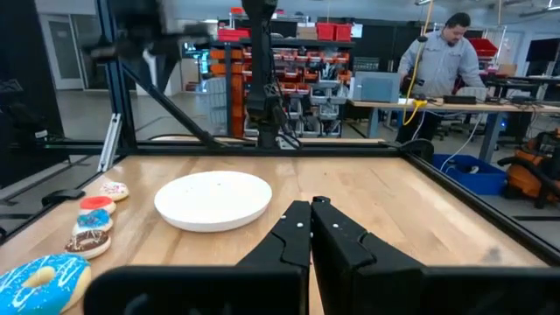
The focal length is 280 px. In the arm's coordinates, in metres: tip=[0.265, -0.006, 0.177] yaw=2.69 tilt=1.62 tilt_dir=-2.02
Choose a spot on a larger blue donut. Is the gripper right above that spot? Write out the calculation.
Larger blue donut: at (44, 300)
Going straight down, the gripper lands: below the picture
Gap right in the picture ~ -0.231 m
Gap up in the picture ~ 0.112 m
Picture right, in the arm's axes = (cos(yaw), sin(yaw)) = (cos(2.69), sin(2.69)) = (-0.900, 0.436)
Picture up, in the arm's axes = (-sin(yaw), cos(yaw)) = (-0.436, -0.900)
Move = gap right * picture right + gap up * picture up = -0.231 * (-0.900, 0.436) + 0.112 * (-0.436, -0.900) = (0.159, -0.202) m
Target = tip + move = (0.265, -0.006) + (0.159, -0.202) = (0.424, -0.208) m
Distance to move = sqrt(0.159**2 + (-0.202)**2) = 0.257 m
Lined up (within 0.02 m)? 0.257 >= 0.02, so no
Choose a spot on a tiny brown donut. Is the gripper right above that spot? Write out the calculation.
Tiny brown donut: at (88, 244)
Going straight down, the gripper lands: below the picture
Gap right in the picture ~ -0.252 m
Gap up in the picture ~ 0.207 m
Picture right, in the arm's axes = (cos(yaw), sin(yaw)) = (cos(2.69), sin(2.69)) = (-0.900, 0.436)
Picture up, in the arm's axes = (-sin(yaw), cos(yaw)) = (-0.436, -0.900)
Move = gap right * picture right + gap up * picture up = -0.252 * (-0.900, 0.436) + 0.207 * (-0.436, -0.900) = (0.137, -0.296) m
Target = tip + move = (0.265, -0.006) + (0.137, -0.296) = (0.402, -0.302) m
Distance to move = sqrt(0.137**2 + (-0.296)**2) = 0.326 m
Lined up (within 0.02 m)? 0.326 >= 0.02, so no
